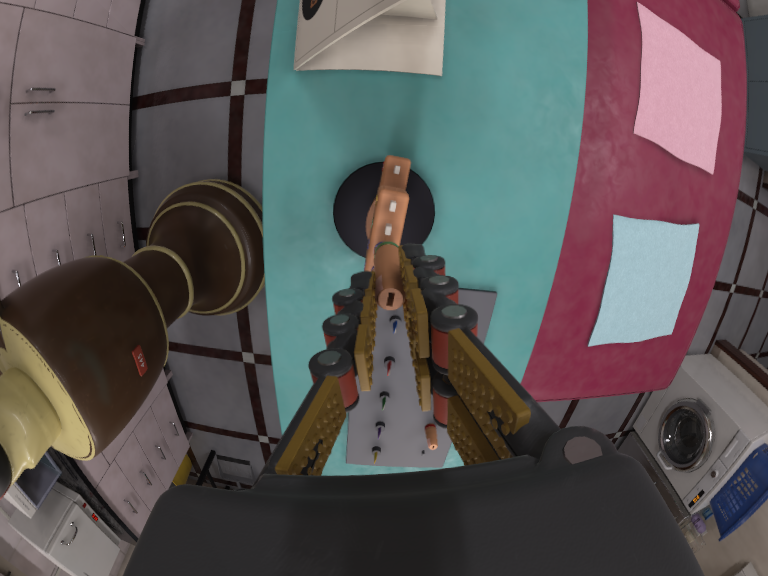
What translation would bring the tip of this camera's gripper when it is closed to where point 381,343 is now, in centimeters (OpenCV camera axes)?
(-0.7, 8.1, 35.0)

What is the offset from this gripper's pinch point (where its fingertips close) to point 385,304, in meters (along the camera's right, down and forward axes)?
(-0.002, 0.003, -0.001)

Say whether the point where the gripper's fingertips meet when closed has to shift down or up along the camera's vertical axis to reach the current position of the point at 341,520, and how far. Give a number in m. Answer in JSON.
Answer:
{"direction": "down", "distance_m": 0.028}

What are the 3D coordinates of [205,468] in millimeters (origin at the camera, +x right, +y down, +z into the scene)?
(-1094, 1106, 1651)

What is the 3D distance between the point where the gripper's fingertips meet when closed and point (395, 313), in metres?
0.332

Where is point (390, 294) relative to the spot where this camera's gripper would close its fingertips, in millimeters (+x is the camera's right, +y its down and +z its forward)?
(0, -2, 6)

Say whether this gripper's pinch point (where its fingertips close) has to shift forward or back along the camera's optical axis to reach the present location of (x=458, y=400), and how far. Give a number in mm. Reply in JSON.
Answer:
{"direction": "back", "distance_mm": 66}

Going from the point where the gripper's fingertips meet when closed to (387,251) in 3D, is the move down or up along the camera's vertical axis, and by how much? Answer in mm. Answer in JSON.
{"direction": "up", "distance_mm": 29}

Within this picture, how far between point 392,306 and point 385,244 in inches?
2.72

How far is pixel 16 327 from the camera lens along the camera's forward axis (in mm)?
306

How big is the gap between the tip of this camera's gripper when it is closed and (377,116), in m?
0.321

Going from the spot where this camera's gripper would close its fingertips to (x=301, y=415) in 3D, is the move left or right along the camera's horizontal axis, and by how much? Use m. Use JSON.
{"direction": "left", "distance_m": 0.025}

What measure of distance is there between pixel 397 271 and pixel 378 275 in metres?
0.011

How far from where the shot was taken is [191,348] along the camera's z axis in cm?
148.1

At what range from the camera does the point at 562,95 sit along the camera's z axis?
0.376 m

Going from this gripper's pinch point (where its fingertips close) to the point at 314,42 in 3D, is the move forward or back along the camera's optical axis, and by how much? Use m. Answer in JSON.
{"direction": "forward", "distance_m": 0.124}

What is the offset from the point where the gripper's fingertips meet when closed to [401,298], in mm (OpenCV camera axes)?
(6, 0, -3)

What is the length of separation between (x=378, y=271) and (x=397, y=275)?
0.048ft

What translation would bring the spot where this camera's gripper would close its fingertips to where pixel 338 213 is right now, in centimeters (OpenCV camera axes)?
(-6.3, -10.4, 26.3)

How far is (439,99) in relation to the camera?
38.6cm
